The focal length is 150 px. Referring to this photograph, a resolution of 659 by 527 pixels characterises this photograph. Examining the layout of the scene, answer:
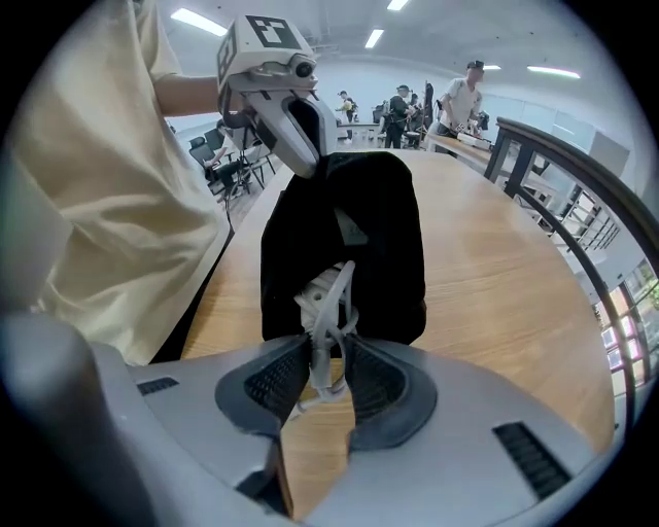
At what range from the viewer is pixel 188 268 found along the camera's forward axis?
18.8 cm

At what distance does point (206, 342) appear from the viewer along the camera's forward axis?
149mm

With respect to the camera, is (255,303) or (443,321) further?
(255,303)

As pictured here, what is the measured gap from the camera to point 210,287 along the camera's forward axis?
20.2 centimetres

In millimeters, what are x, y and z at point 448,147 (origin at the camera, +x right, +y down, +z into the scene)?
(1024, -959, 961)

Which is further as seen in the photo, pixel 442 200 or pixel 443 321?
pixel 442 200

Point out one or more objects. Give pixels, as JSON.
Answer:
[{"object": "cord", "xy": [327, 300]}]

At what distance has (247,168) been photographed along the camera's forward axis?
191.9 centimetres

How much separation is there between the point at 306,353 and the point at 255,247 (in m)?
0.205

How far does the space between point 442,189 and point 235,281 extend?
19.77 inches

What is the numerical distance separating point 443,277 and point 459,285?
25mm

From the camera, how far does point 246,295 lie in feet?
0.621

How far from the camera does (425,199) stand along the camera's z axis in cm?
30.6

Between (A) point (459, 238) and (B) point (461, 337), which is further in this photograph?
(A) point (459, 238)

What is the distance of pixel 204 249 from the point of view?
221 millimetres

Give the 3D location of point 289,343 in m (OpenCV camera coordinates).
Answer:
(-0.025, 0.054, 0.090)

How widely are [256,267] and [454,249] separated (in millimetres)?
309

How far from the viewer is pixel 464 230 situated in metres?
0.234
